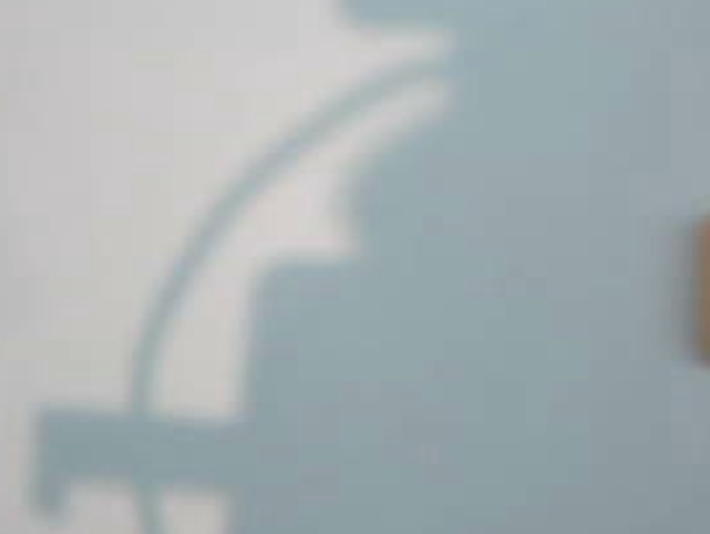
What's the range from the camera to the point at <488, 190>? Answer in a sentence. The point at <488, 190> appears at a camera distance of 19.7 cm.
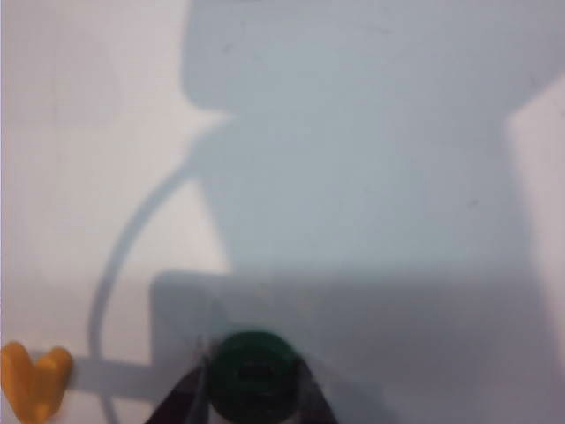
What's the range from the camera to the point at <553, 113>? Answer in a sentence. The point at <553, 113> appears at a camera distance of 7.9 cm.
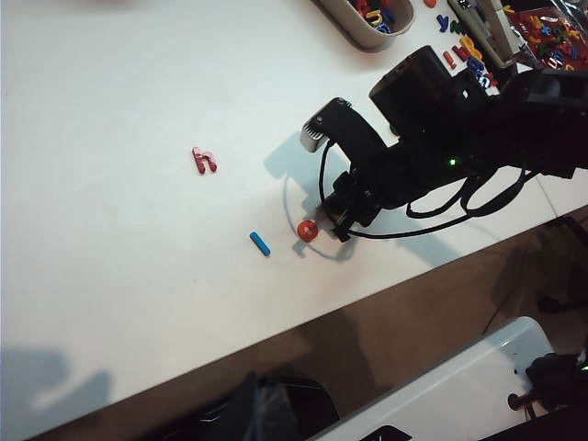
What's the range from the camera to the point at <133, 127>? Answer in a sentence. The point at <133, 127> appears at a camera distance of 46.4 cm.
